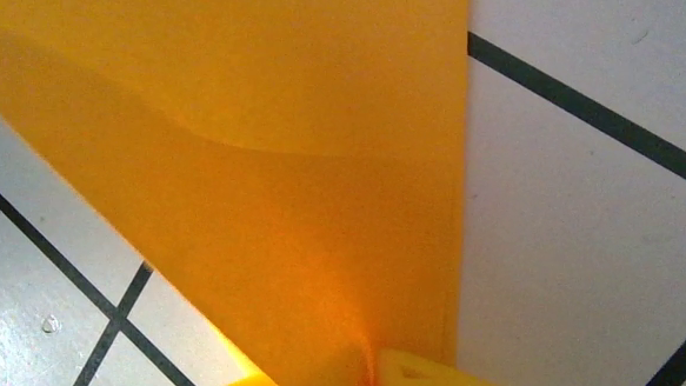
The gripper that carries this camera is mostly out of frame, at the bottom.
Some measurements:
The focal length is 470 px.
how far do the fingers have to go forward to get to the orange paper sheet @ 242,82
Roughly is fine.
4 centimeters

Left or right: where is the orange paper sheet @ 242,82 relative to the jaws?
left

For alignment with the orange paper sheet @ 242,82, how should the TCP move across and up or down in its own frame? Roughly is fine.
left 2 centimeters / up 5 centimeters

